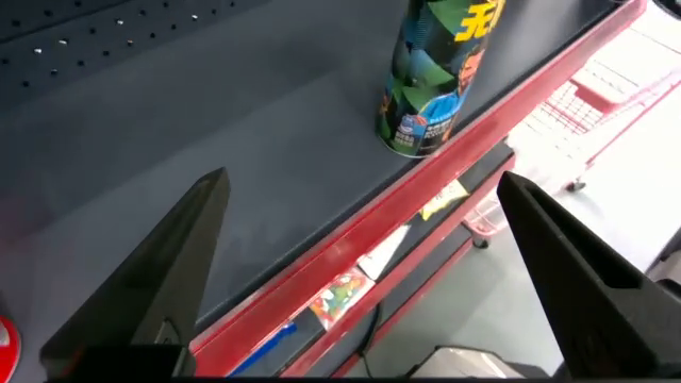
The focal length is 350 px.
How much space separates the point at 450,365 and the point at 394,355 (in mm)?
234

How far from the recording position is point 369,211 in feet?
0.93

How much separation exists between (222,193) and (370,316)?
1.02m

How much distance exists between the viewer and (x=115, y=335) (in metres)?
0.07

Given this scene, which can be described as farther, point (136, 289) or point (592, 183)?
point (592, 183)

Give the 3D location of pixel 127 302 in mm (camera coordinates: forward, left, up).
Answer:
(71, 43, -22)

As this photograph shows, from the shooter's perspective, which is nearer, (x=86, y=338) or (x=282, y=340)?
(x=86, y=338)

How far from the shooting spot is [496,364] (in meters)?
0.90

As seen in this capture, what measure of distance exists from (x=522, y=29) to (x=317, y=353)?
23.60 inches

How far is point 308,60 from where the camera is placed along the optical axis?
1.244ft

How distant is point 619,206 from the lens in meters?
1.45

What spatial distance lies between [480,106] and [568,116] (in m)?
0.57

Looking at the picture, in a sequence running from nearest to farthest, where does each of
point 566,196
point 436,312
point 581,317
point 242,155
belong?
1. point 581,317
2. point 242,155
3. point 436,312
4. point 566,196

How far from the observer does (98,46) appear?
348mm

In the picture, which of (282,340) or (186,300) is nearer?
(186,300)

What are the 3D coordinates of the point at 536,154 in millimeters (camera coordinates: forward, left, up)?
(1423, -822, 170)

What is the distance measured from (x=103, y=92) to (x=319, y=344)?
1.663 feet

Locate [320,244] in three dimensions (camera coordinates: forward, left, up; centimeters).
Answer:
(26.4, 1.3, -3.6)

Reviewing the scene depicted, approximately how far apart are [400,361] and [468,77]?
1.03 m

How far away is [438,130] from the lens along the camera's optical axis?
283 millimetres

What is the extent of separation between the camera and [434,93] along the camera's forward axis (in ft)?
0.83

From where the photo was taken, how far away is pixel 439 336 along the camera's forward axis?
1134 millimetres

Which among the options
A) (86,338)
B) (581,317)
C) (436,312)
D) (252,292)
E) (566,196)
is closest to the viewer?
(86,338)
